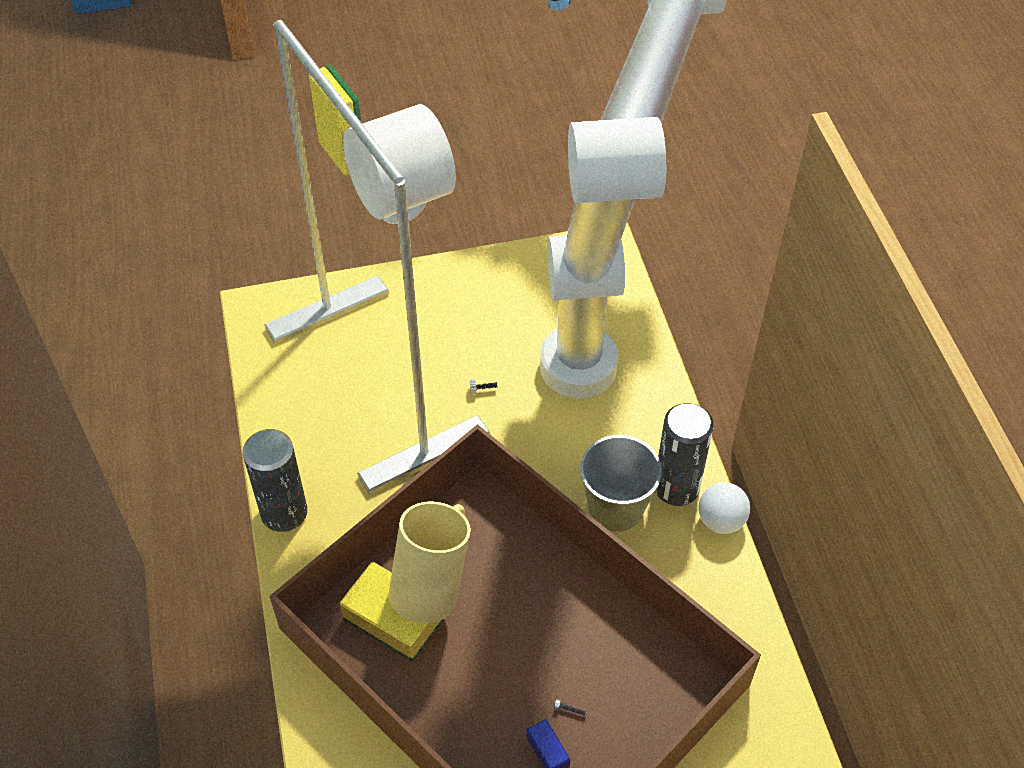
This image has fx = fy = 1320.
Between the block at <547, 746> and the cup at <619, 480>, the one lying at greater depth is the cup.
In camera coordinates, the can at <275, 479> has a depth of 1.39 m.
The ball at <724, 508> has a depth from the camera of 1.44 m.
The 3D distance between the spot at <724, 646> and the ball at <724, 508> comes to 0.16 m.
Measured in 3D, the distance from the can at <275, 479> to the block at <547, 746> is 0.39 m.
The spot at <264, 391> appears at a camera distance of 1.60 m.
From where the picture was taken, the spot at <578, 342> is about 1.54 m away.
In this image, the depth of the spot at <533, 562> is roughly 1.46 m.
